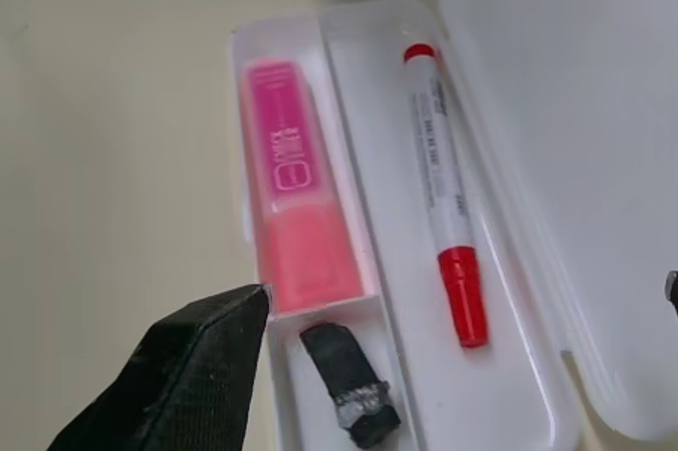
### To place the red marker @ [450, 224] at the highlighter @ [304, 244], which direction across the image would it travel, left or right?
a) left b) right
a

### Is the red marker @ [450, 224] wider than 3 centimetres across?
a) Yes b) No
b

